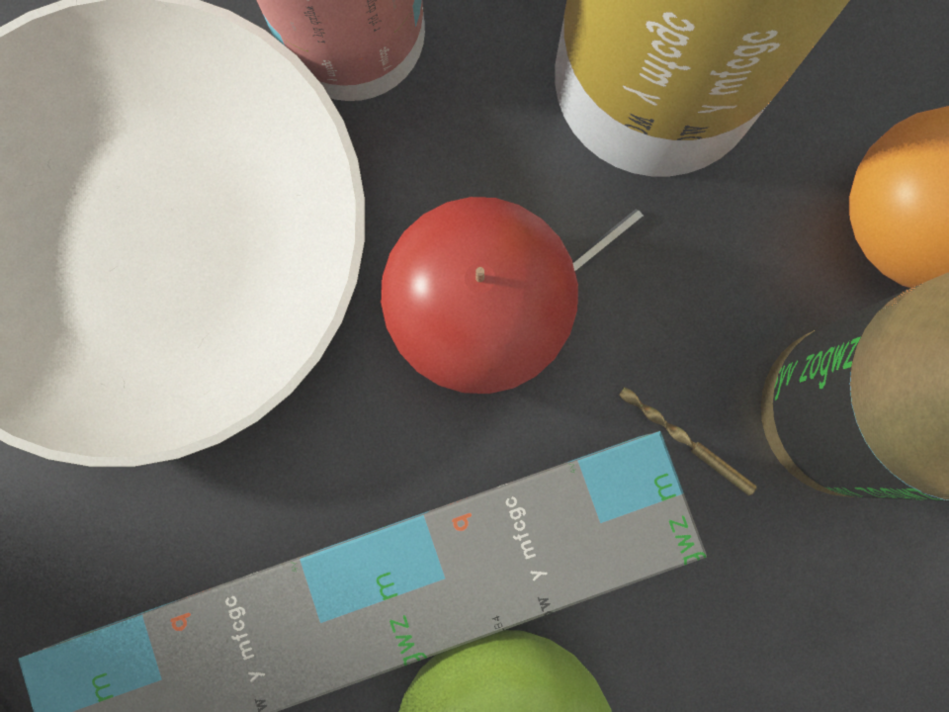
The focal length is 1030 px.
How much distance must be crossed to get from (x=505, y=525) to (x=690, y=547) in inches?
2.22

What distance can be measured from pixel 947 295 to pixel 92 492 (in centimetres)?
27.8

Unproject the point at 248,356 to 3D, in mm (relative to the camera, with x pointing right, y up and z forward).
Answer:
(-77, 0, 352)

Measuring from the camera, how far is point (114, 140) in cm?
36.9

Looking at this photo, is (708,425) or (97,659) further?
(708,425)

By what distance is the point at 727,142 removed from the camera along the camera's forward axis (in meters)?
0.349

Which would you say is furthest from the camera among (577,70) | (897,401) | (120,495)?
(120,495)

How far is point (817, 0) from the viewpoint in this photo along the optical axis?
23.9 centimetres

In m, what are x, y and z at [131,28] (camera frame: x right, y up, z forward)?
(-0.117, 0.112, 0.351)

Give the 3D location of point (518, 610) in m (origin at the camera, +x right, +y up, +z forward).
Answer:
(0.013, -0.077, 0.309)

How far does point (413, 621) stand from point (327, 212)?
13.9 centimetres

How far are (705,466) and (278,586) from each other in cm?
15.1

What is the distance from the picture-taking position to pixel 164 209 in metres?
0.366

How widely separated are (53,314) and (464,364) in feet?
0.502

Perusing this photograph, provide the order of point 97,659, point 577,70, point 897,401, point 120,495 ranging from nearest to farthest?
point 897,401 → point 97,659 → point 577,70 → point 120,495

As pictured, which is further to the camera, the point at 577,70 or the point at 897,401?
the point at 577,70

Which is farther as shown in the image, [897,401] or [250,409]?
[250,409]

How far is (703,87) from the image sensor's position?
0.287 meters

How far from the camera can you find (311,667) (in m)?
0.308

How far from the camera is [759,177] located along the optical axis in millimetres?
371

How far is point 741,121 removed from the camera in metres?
0.326

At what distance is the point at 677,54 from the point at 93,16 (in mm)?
200

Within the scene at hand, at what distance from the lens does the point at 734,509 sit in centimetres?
35.7
